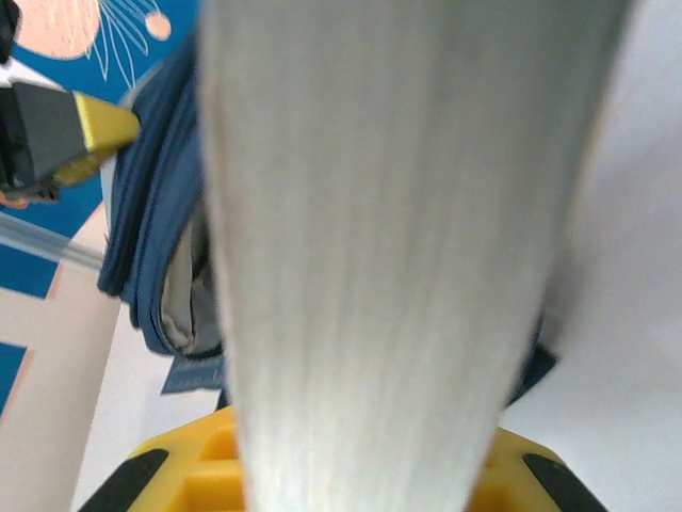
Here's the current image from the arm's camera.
the point at x=192, y=197 z distance from camera (cm): 20.4
distance camera to the point at x=83, y=345 (cm): 88.6
the point at x=28, y=45 depth (cm): 60.8
viewer distance to the point at x=97, y=63 (cm): 63.7
the point at x=534, y=374 depth value (cm): 26.1
